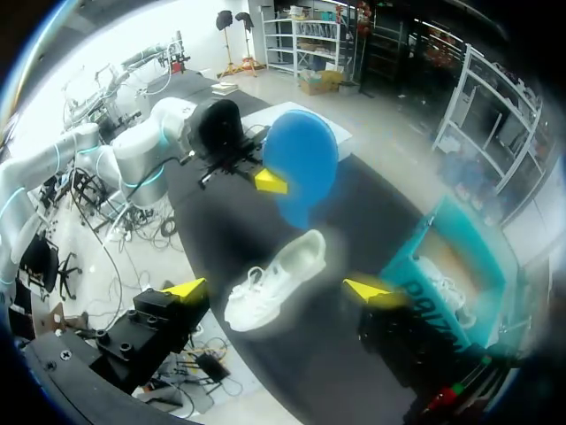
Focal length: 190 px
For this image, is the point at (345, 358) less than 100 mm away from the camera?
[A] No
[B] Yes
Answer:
[A] No
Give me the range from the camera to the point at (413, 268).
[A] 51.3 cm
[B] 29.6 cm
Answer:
[B] 29.6 cm
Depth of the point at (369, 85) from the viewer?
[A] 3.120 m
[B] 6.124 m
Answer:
[A] 3.120 m
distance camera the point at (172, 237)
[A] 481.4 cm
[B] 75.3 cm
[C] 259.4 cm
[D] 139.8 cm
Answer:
[D] 139.8 cm
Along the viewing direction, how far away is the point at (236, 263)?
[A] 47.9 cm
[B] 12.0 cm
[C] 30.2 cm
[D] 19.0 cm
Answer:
[A] 47.9 cm
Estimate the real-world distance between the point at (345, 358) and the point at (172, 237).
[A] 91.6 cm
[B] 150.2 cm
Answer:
[B] 150.2 cm
